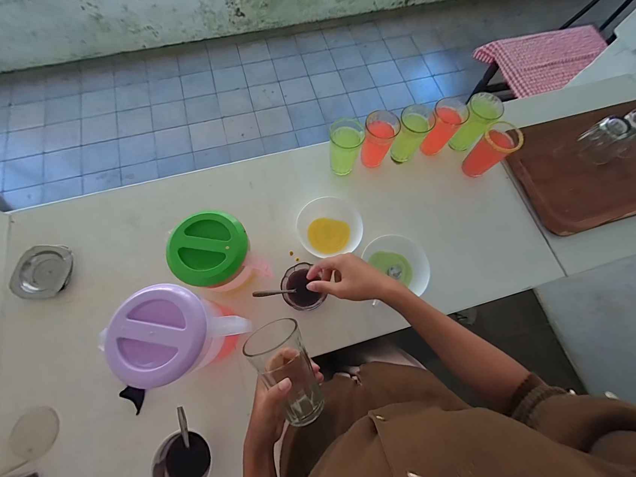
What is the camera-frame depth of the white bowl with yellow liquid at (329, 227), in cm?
62.8
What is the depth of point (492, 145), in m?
0.629
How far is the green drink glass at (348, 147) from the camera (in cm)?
64.7
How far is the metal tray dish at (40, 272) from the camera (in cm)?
59.1
